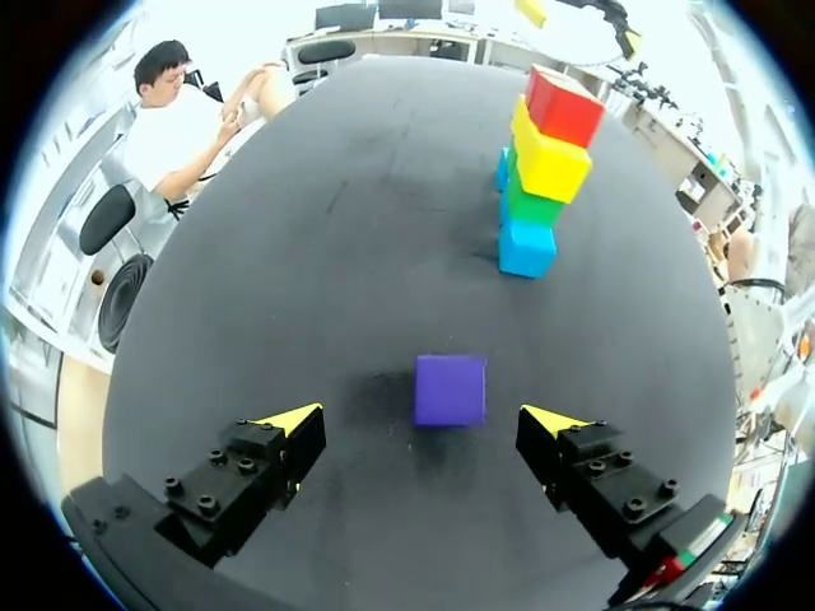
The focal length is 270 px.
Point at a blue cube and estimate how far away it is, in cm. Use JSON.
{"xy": [527, 251], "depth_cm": 15.2}
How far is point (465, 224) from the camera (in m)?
0.192
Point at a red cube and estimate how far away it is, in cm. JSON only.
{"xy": [564, 111], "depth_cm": 8.9}
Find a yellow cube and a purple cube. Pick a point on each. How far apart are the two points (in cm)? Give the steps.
Yellow cube: at (553, 166), depth ≈ 10.6 cm
Purple cube: at (451, 385), depth ≈ 11.3 cm
Gap across the image ≈ 11.6 cm
Depth gap = 11.3 − 10.6 = 0.7 cm
Straight-line distance = √(gap across the image² + depth gap²) = √(11.6² + 0.7²) = 11.6 cm
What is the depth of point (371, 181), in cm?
20.8
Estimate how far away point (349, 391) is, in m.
0.137
